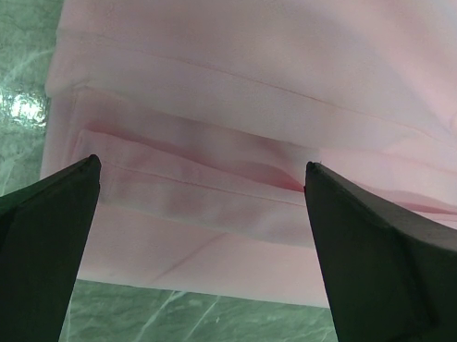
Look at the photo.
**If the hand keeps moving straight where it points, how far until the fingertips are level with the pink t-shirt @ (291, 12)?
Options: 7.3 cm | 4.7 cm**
7.3 cm

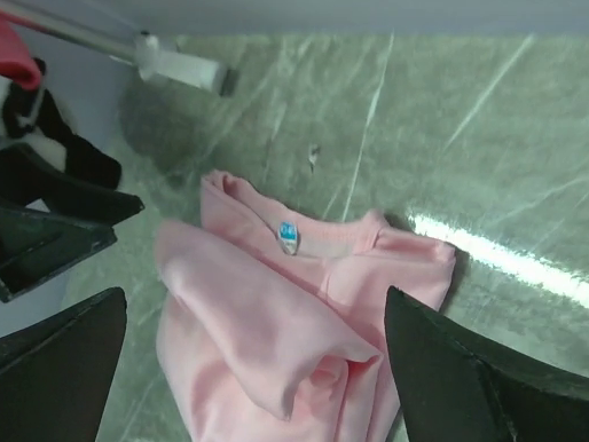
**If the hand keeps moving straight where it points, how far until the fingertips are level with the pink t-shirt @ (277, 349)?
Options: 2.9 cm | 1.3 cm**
2.9 cm

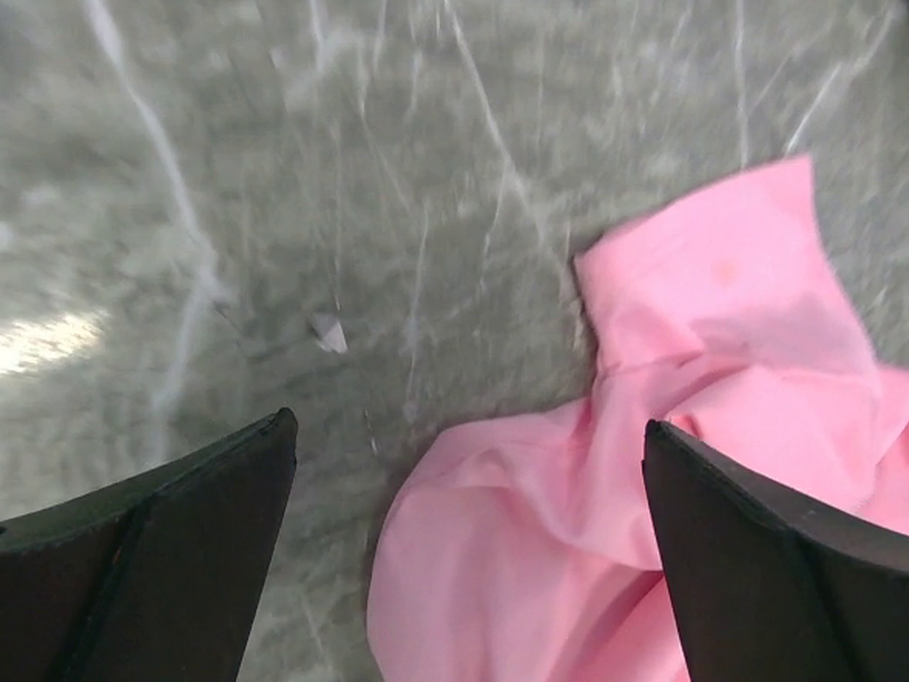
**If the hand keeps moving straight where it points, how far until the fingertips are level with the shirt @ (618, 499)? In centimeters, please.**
1.7 cm

